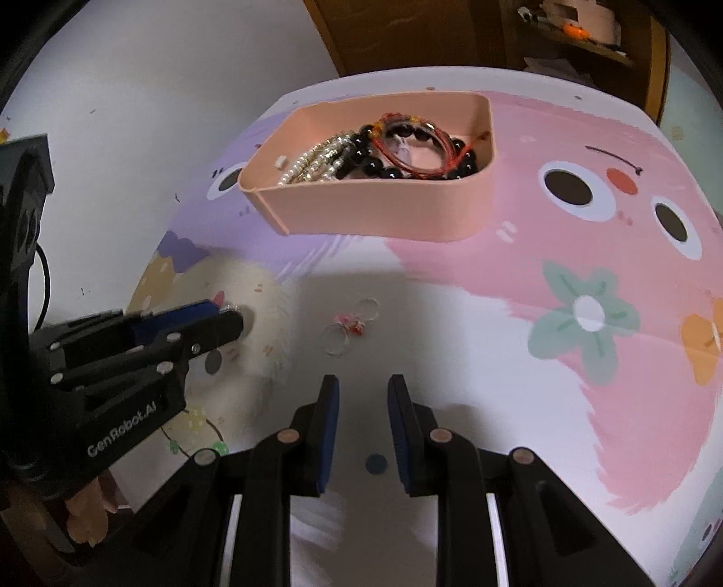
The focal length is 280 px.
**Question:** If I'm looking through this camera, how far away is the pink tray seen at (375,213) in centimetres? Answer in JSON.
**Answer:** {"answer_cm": 15.3}

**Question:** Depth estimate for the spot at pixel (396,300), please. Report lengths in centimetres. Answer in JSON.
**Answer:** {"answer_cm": 15.1}

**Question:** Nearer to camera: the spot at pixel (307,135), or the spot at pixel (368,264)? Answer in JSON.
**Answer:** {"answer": "spot at pixel (368,264)"}

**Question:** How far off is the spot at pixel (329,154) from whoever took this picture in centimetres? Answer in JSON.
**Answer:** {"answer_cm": 18.2}

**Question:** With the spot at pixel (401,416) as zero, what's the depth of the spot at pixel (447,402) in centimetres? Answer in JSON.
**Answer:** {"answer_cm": 2.9}

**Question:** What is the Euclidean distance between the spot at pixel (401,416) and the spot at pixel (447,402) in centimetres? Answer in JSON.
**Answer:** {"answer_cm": 3.9}

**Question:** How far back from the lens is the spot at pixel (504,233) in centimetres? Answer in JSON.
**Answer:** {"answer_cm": 14.8}

